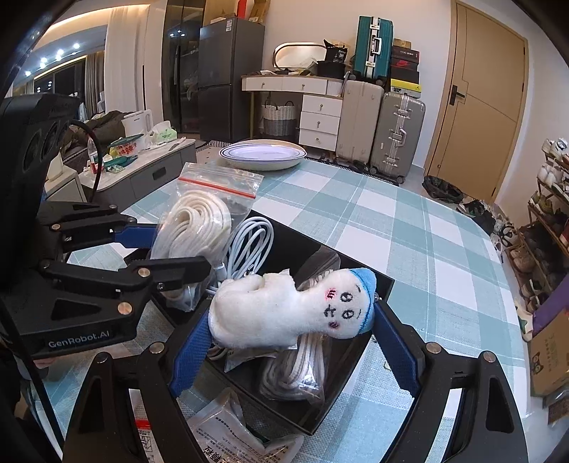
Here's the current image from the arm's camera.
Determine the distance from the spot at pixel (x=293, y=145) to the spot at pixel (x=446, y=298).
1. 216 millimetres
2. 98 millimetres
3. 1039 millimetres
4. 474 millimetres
4.
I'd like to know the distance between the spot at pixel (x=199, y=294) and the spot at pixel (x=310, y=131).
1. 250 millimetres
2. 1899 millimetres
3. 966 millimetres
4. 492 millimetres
2.
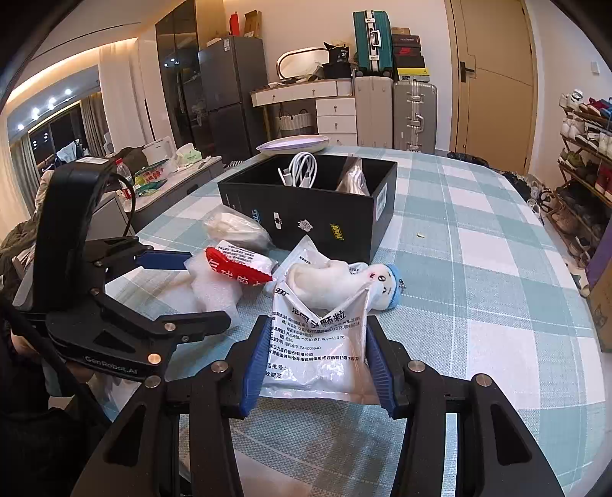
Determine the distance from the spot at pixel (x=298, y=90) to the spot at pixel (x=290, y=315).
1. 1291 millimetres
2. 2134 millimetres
2.
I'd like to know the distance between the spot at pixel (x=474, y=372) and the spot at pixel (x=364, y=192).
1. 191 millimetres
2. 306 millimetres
1.
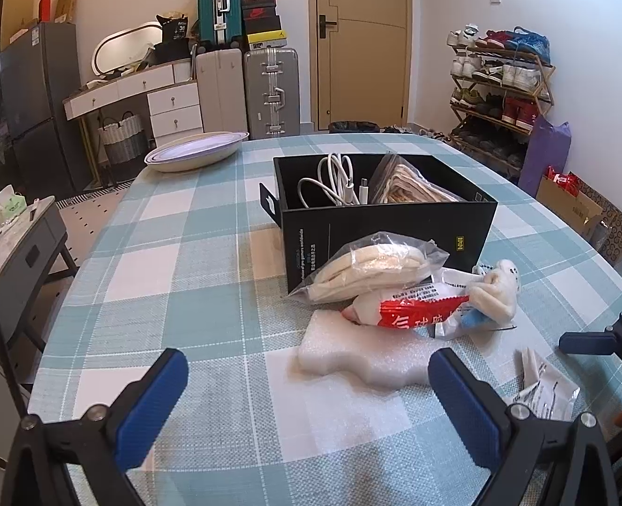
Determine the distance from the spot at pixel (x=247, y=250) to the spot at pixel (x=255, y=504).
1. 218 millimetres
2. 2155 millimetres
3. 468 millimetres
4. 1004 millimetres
1.
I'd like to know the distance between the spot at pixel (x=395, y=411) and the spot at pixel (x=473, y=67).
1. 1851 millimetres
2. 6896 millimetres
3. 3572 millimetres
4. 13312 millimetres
1.
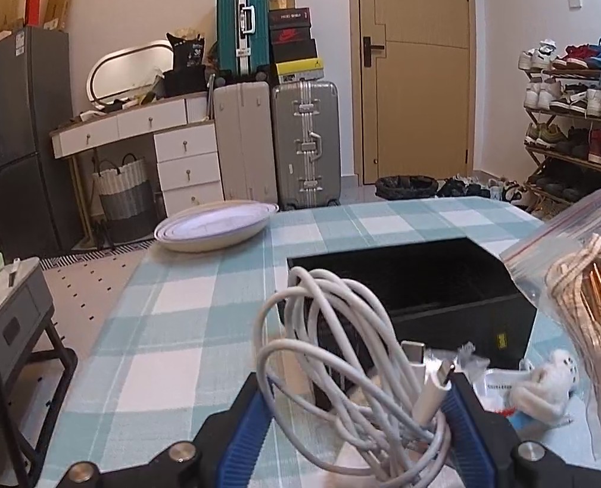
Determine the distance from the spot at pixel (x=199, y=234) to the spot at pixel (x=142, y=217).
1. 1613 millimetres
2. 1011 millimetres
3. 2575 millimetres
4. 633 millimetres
1.
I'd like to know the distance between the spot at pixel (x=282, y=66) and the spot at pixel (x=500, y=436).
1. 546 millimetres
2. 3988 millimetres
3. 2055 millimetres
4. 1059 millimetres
3.
